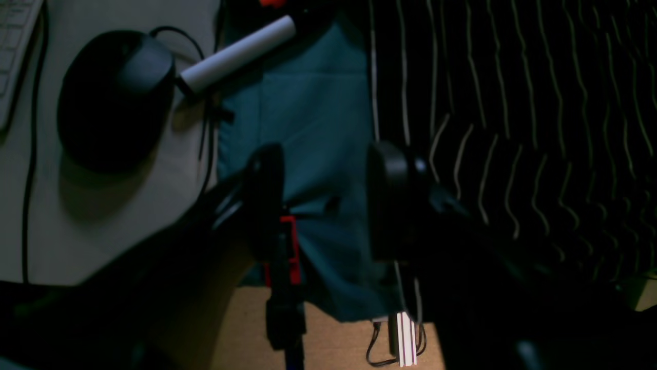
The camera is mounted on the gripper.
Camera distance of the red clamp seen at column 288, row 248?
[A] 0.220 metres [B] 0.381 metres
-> A
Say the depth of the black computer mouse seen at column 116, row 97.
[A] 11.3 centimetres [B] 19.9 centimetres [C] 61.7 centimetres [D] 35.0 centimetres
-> B
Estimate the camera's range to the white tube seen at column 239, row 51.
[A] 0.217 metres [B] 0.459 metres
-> A
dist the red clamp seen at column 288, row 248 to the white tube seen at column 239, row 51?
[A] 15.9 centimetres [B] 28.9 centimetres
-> A
